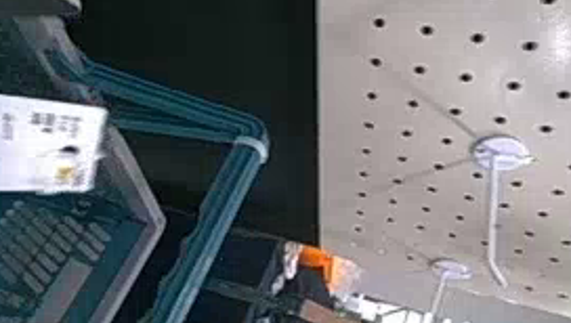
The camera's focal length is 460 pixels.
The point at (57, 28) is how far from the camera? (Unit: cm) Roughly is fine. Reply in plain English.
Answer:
The depth is 24 centimeters.
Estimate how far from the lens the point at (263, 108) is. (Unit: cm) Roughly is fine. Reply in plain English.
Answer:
Close to 40 centimeters.
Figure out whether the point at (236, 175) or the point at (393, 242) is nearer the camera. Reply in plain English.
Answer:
I'd say the point at (236, 175).
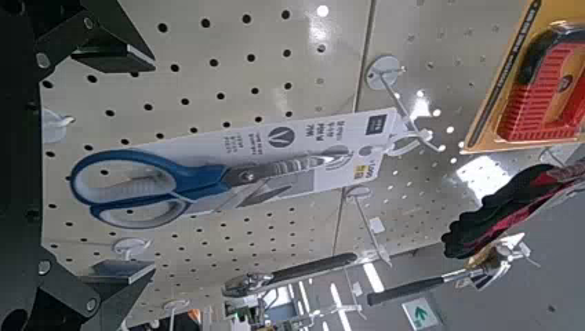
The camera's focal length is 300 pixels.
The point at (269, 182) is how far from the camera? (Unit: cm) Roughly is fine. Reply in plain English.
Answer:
The depth is 21 centimeters.
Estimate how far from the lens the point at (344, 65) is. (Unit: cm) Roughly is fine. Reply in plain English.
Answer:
Close to 26 centimeters.
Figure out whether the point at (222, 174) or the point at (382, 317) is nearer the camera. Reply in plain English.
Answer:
I'd say the point at (222, 174).
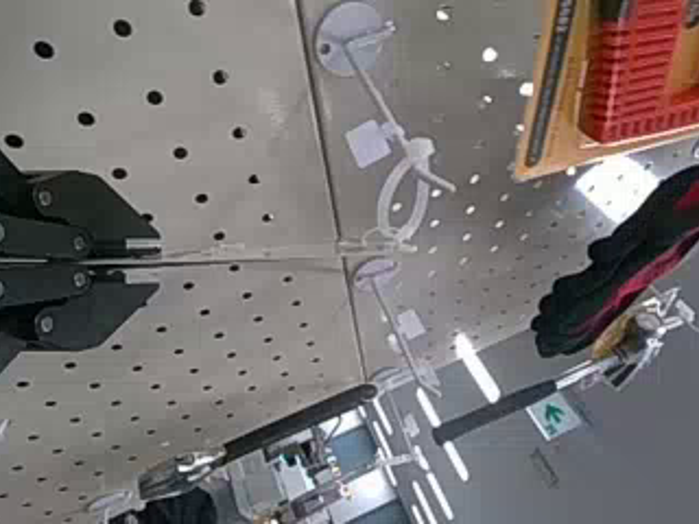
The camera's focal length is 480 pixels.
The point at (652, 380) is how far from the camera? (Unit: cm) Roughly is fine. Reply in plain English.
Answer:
The depth is 200 centimeters.
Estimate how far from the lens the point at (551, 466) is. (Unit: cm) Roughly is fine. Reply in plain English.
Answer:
Close to 273 centimeters.
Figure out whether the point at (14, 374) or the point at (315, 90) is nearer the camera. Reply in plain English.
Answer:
I'd say the point at (315, 90).
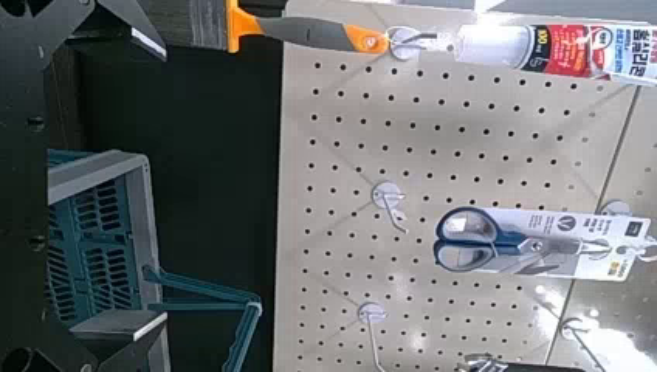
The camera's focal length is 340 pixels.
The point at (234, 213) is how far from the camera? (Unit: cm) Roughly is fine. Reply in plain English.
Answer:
The depth is 45 centimeters.
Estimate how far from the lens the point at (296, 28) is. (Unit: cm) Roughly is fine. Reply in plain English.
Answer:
Close to 29 centimeters.
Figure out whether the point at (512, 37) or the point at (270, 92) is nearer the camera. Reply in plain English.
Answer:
I'd say the point at (512, 37).
